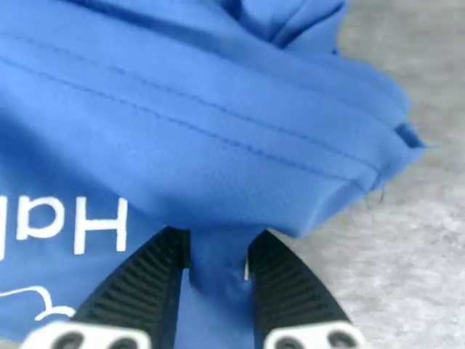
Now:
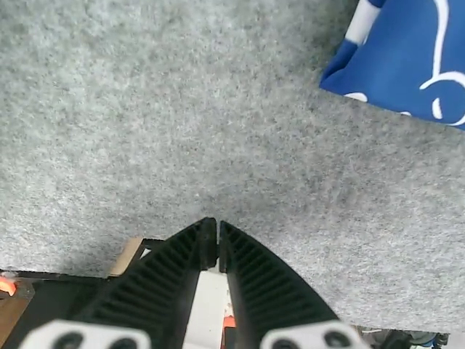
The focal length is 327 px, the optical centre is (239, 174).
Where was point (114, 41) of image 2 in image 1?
out of view
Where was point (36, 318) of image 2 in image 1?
out of view
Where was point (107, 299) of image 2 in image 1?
on the gripper
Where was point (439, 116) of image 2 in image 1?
out of view
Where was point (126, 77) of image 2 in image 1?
out of view
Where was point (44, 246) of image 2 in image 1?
out of view
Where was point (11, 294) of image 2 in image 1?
out of view
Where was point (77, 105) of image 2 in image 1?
out of view
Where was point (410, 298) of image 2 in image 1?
out of view
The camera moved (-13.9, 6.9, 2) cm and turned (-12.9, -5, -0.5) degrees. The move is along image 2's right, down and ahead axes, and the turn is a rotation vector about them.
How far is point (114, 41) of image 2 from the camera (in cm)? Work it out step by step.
Same point in image 1: out of view, so can't triangulate
Depth by eye ≈ 15.2 cm
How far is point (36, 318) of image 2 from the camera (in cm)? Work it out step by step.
Same point in image 1: out of view, so can't triangulate
Depth by eye ≈ 25.5 cm
